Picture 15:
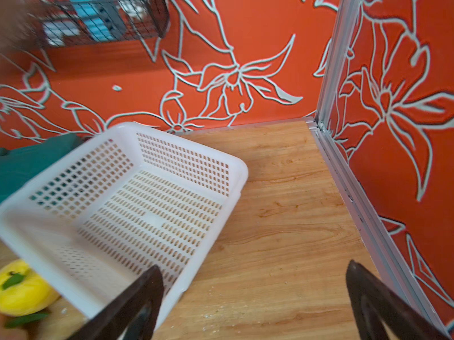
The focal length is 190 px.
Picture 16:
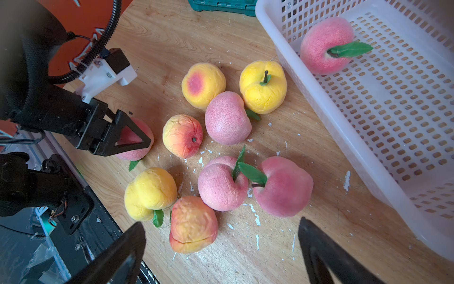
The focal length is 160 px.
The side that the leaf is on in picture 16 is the right.
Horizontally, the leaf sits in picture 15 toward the left.
